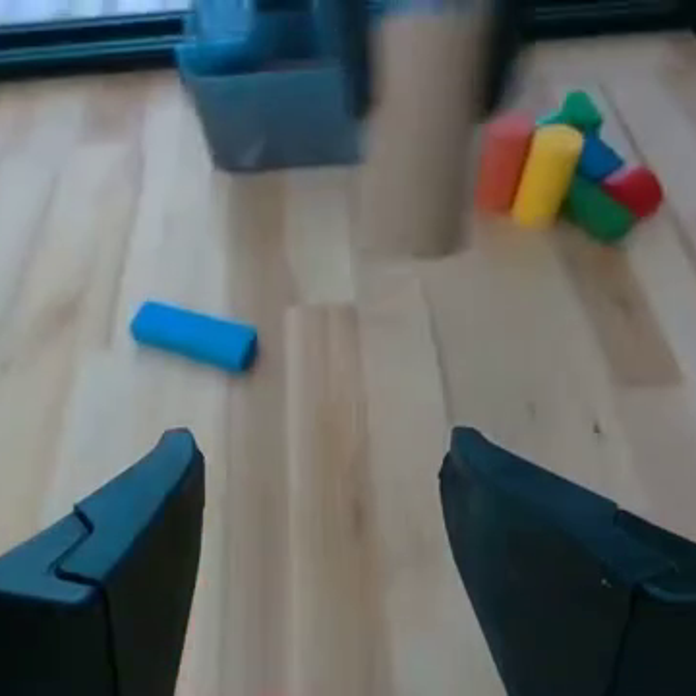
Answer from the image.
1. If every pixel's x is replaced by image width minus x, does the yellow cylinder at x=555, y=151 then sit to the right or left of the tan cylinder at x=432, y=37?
left
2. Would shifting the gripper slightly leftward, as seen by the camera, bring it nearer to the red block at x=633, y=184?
no
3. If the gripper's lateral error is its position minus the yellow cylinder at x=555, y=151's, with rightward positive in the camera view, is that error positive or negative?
negative
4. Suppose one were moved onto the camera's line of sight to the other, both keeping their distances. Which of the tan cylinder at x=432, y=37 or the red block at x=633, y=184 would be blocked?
the red block
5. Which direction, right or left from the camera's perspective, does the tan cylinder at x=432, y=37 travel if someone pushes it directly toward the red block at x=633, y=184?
right
